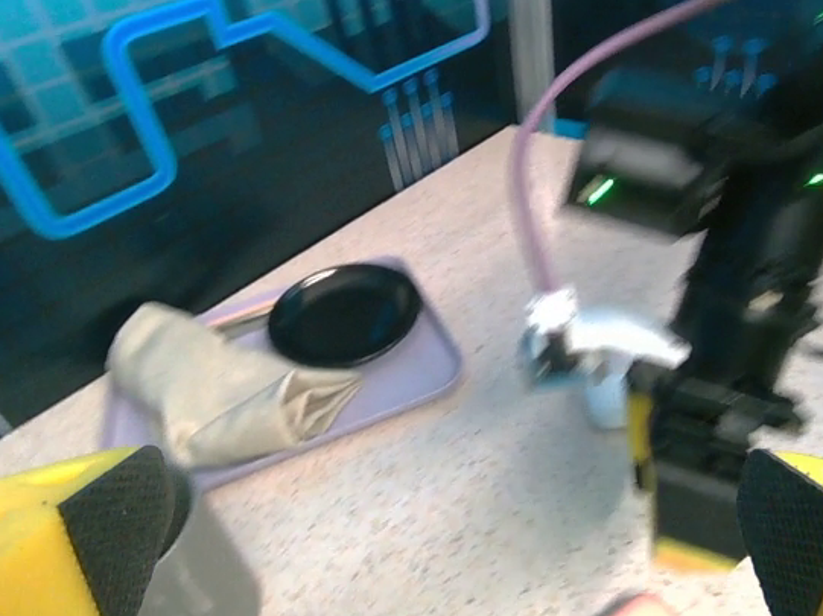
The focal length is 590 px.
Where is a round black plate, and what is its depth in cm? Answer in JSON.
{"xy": [347, 314], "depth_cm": 58.0}
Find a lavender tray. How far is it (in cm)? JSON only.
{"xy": [419, 371], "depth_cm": 51.7}
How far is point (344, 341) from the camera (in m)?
0.55
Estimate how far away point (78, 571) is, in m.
0.07
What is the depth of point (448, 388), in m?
0.49
